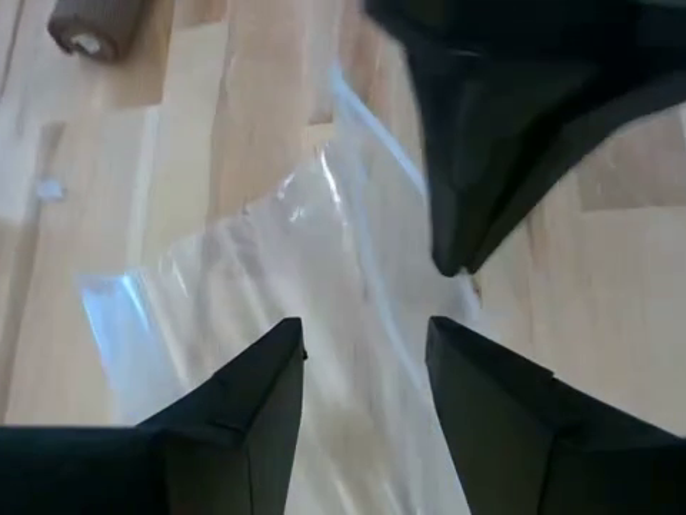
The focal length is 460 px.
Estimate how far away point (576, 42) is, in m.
0.09
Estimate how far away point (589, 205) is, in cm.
20.2
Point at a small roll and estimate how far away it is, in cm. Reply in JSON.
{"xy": [93, 26], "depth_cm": 26.6}
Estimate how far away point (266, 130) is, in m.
0.25
